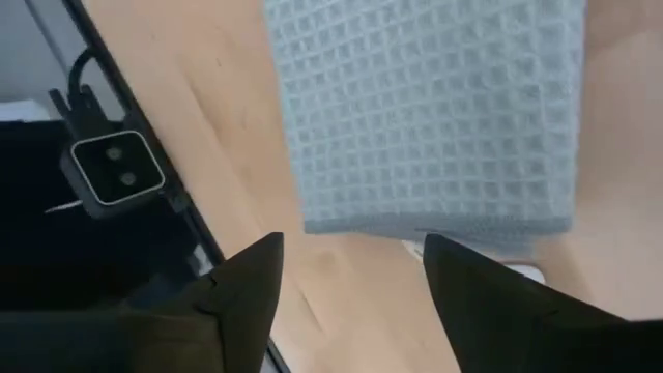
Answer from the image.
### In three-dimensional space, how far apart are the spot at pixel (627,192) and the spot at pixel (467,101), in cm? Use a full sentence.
Between the spot at pixel (627,192) and the spot at pixel (467,101), the distance is 5.9 cm.

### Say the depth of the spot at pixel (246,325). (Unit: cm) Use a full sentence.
The depth of the spot at pixel (246,325) is 6.9 cm.

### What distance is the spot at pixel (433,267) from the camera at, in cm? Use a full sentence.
The z-distance from the camera to the spot at pixel (433,267) is 10.0 cm.

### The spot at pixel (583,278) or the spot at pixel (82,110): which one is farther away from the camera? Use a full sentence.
Comparing how far the spot at pixel (583,278) and the spot at pixel (82,110) are from the camera, the farther is the spot at pixel (82,110).

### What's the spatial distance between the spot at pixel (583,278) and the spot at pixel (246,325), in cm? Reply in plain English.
Straight-line distance, the spot at pixel (583,278) to the spot at pixel (246,325): 12.4 cm.

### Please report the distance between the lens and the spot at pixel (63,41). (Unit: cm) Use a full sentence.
The spot at pixel (63,41) has a depth from the camera of 24.6 cm.

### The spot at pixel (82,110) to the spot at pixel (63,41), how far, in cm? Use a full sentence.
As the crow flies, the spot at pixel (82,110) to the spot at pixel (63,41) is 7.3 cm.

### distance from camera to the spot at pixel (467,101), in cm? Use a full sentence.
The camera sees the spot at pixel (467,101) at a depth of 11.0 cm.

